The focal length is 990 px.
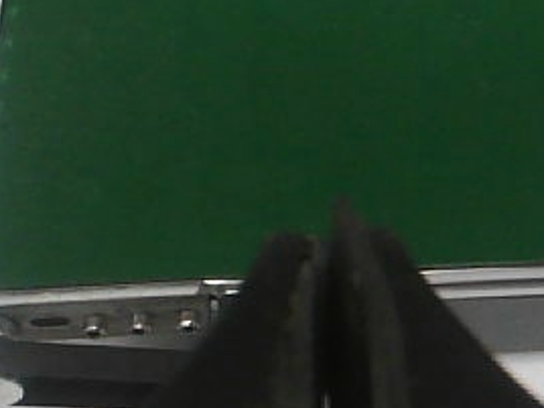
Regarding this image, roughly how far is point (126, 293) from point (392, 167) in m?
0.095

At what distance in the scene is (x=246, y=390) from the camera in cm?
8.1

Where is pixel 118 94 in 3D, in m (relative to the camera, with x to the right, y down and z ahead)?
(-0.054, -0.038, 0.351)

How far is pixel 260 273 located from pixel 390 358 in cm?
2.5

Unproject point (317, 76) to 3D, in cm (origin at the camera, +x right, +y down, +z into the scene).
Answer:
(1.6, -4.5, 35.3)

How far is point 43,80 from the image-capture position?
0.355 metres

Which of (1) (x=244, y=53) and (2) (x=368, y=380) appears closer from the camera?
(2) (x=368, y=380)

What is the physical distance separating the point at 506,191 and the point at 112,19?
0.157 meters

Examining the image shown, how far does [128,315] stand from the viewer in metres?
0.316

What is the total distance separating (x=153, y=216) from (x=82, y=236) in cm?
2.3

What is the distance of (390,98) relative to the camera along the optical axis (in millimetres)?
347

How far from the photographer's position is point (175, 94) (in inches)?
13.80

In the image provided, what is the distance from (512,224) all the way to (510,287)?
0.020m

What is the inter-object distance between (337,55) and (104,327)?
12.4cm

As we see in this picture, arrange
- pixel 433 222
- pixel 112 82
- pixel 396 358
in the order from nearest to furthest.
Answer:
pixel 396 358 → pixel 433 222 → pixel 112 82

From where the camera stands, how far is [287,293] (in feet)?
0.328

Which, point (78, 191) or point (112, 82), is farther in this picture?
point (112, 82)

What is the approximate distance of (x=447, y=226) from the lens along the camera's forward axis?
32.1 centimetres

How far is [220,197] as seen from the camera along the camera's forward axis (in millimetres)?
329

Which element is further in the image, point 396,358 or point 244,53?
point 244,53

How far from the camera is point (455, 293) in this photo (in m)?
0.324

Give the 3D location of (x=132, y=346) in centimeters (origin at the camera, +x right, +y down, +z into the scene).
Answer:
(-4.2, 4.2, 31.6)

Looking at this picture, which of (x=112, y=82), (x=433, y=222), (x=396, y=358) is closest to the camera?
(x=396, y=358)
